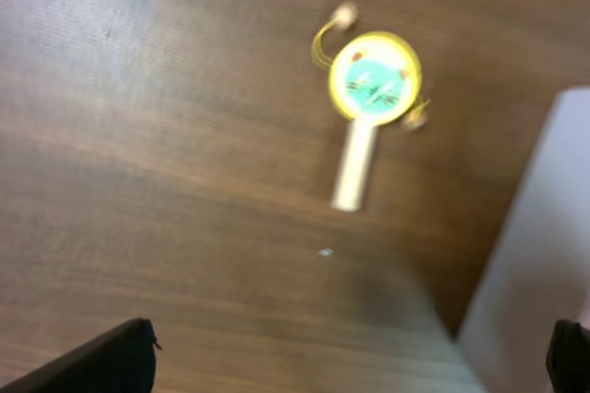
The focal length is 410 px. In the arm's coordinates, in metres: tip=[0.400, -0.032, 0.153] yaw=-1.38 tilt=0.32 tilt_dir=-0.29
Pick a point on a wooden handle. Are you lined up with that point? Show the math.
Wooden handle: at (351, 176)
Going straight down, the gripper lands at: (313, 202)
Gap right in the picture ≈ 0.022 m
Gap up in the picture ≈ 0.017 m
Picture right, in the arm's axes = (cos(yaw), sin(yaw)) = (cos(-1.38), sin(-1.38)) = (0.190, -0.982)
Picture up, in the arm's axes = (-sin(yaw), cos(yaw)) = (0.982, 0.190)
Move = gap right · picture right + gap up · picture up = 0.022 · (0.190, -0.982) + 0.017 · (0.982, 0.190) = (0.021, -0.018) m
Target = tip + move = (0.400, -0.032) + (0.021, -0.018) = (0.421, -0.050) m
Distance to move = √(0.021² + (-0.018)²) = 0.028 m
Lined up (within 0.02 m)? 0.028 ≥ 0.02, so no
